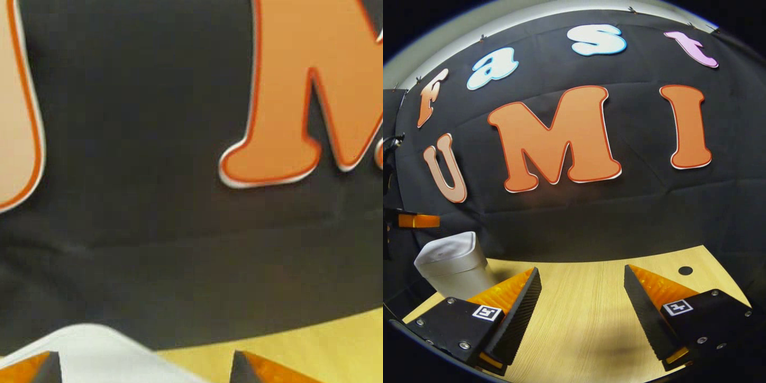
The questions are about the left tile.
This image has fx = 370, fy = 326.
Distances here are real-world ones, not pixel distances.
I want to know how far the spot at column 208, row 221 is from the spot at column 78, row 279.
Roughly 19.7 centimetres in a straight line.
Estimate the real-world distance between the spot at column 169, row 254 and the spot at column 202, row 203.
roughly 9.2 centimetres
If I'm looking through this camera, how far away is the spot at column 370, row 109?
Estimated at 40.4 centimetres.
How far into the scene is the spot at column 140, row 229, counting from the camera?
Somewhere near 43.7 centimetres.
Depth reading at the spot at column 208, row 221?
Depth: 45.2 centimetres.
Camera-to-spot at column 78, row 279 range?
Depth: 45.7 centimetres.
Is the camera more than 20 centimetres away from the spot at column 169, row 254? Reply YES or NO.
YES
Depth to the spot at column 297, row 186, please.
About 45.1 centimetres from the camera.
